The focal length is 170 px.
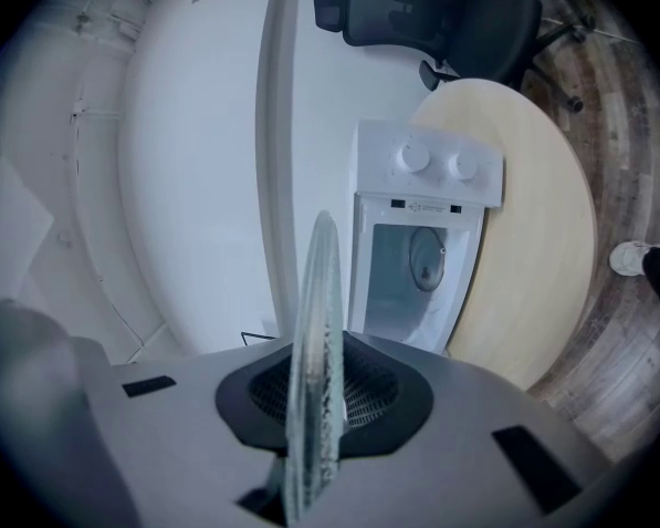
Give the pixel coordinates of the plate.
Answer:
(314, 351)

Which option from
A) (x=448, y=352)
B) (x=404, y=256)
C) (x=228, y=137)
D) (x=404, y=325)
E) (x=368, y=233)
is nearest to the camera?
(x=368, y=233)

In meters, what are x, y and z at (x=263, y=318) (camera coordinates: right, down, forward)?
(-0.518, 0.428, 1.236)

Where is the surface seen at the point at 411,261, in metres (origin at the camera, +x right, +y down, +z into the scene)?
(0.253, -0.005, 0.487)

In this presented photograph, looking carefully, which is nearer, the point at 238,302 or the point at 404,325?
the point at 404,325

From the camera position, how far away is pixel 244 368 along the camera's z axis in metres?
0.064

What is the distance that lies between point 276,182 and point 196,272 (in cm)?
93.5

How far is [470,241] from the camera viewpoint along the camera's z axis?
0.796 ft

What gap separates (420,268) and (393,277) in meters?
0.134

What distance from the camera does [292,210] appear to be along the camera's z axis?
99.5cm

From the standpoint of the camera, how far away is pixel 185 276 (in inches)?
44.50

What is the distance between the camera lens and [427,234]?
15.35 inches

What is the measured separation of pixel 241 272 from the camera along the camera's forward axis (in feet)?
3.479

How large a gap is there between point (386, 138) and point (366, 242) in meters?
0.149

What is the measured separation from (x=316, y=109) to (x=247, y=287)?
47.65 inches

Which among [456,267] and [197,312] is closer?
[456,267]

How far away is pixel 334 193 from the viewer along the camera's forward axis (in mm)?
928

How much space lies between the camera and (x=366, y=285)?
0.281 m
